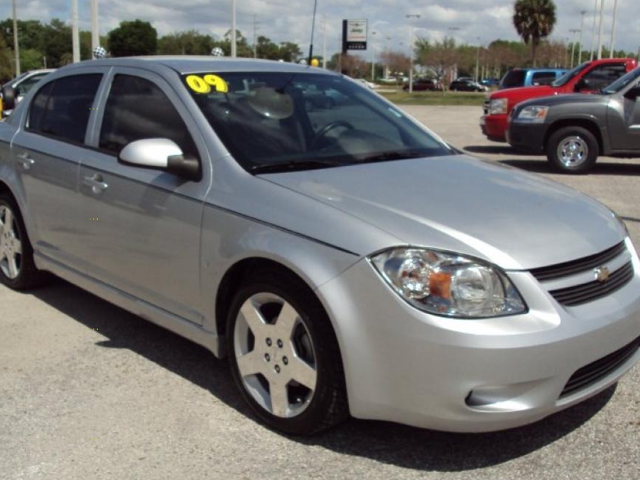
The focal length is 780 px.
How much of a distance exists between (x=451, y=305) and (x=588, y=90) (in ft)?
44.1

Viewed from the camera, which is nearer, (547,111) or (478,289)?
(478,289)

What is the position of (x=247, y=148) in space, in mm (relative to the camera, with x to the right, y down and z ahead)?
(-349, -445, 3777)

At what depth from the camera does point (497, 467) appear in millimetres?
3185

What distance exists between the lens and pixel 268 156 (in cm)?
377

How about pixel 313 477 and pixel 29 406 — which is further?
pixel 29 406

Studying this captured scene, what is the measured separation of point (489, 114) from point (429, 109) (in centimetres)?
2105

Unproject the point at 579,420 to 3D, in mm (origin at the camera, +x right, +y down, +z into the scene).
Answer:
(1190, 830, 3570)

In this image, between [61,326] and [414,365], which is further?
[61,326]

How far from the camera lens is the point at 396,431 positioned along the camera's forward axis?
3.50m

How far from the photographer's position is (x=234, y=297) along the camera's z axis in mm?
3557

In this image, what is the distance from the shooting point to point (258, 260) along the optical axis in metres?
3.43

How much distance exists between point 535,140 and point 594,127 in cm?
89

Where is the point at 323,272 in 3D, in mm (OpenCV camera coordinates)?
(15, 128, 3091)

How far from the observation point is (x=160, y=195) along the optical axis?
3916 mm

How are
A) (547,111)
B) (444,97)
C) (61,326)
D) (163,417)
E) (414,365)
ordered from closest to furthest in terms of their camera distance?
(414,365), (163,417), (61,326), (547,111), (444,97)

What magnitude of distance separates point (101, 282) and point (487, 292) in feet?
8.10

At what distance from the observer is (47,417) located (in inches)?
144

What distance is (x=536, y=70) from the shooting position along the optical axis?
20746mm

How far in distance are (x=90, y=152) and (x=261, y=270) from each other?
1.69 meters

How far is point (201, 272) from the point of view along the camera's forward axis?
369 centimetres

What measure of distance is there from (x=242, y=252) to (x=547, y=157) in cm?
976

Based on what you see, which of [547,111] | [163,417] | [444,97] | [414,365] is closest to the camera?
[414,365]
